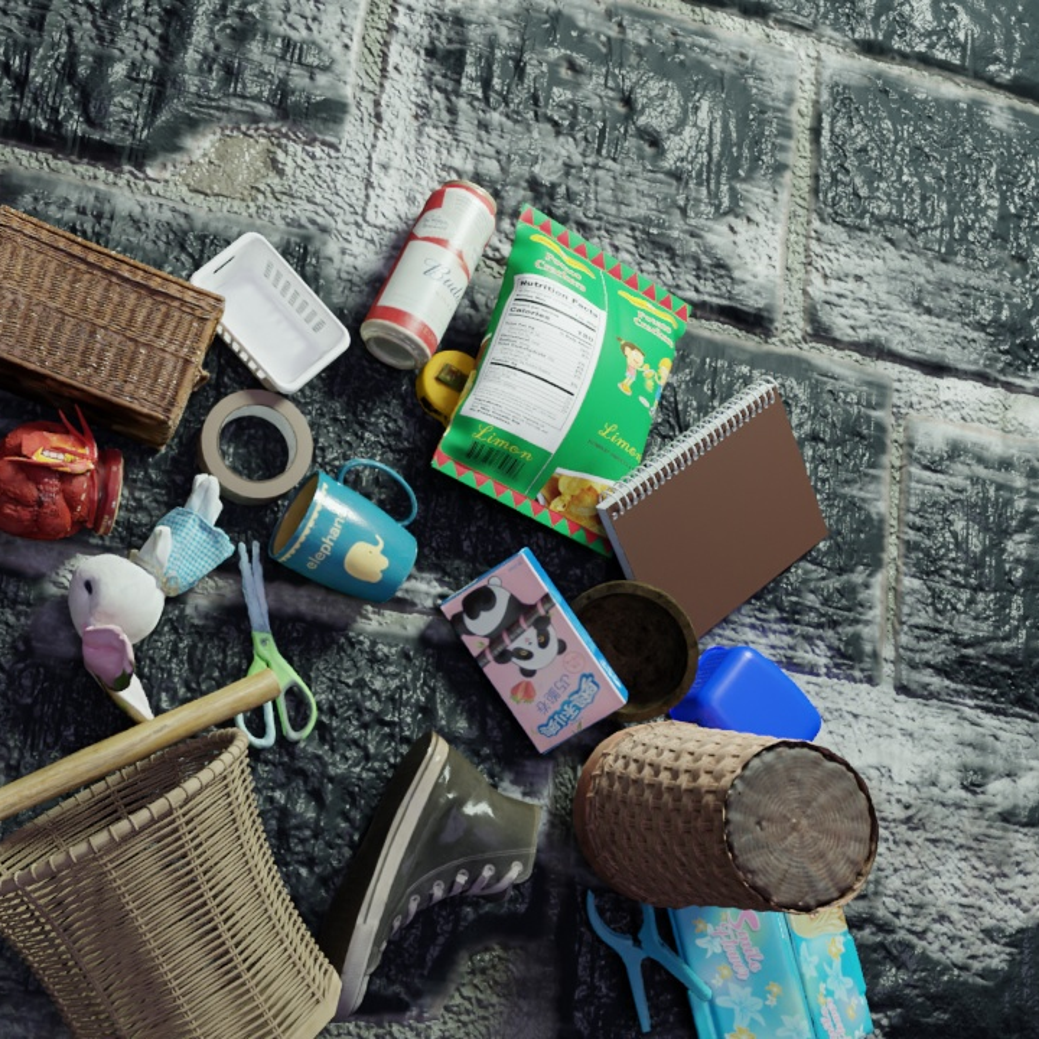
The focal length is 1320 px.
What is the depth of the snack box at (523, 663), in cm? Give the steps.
Opposite edges: (482, 573), (587, 727)
Actual span ≈ 15.6 cm
Span in the image = sqrt((587 - 482)^2 + (727 - 573)^2) = 186 px
Distance = focal length * actual span / span in the image = 1320 * 15.6 / 186 = 110.7 cm
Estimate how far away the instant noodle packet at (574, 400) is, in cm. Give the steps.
Opposite edges: (606, 252), (514, 509)
Actual span ≈ 23.9 cm
Span in the image = sqrt((606 - 514)^2 + (509 - 252)^2) = 273 px
Distance = focal length * actual span / span in the image = 1320 * 23.9 / 273 = 115.6 cm
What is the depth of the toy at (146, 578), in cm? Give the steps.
Opposite edges: (211, 474), (105, 691)
Actual span ≈ 18.9 cm
Span in the image = sqrt((211 - 105)^2 + (691 - 474)^2) = 242 px
Distance = focal length * actual span / span in the image = 1320 * 18.9 / 242 = 103.1 cm
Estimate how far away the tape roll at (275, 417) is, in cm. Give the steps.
Opposite edges: (256, 388), (256, 504)
Actual span ≈ 9.8 cm
Span in the image = 504 - 388 = 116 px
Distance = focal length * actual span / span in the image = 1320 * 9.8 / 116 = 111.5 cm
